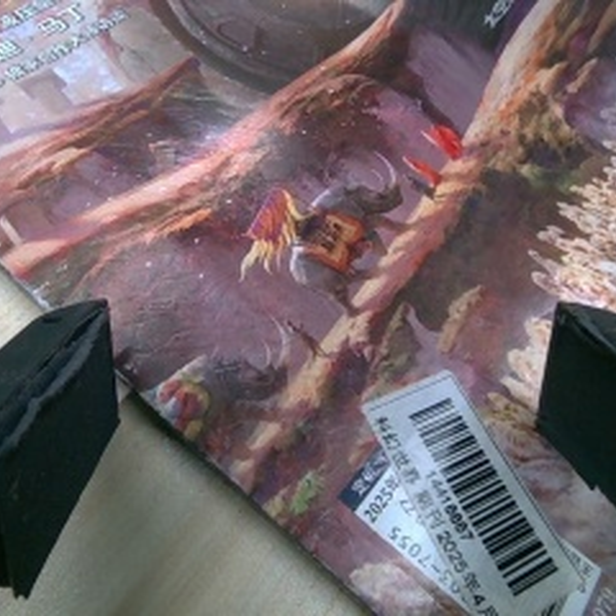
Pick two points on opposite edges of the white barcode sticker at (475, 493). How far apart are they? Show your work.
Real span ≈ 1.8 cm
Edges: (424, 524), (511, 473)
Span in the image = √((511 − 424)² + (524 − 473)²) = 101 px
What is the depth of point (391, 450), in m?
0.10
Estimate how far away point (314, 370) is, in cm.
10.3
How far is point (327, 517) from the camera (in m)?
0.09
